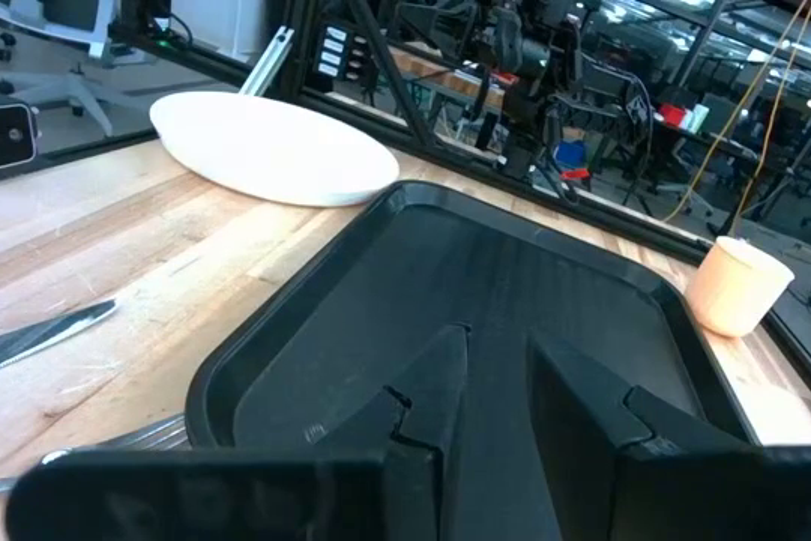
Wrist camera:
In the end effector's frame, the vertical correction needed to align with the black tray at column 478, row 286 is 4 inches down.
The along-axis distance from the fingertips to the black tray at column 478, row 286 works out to 13 inches.
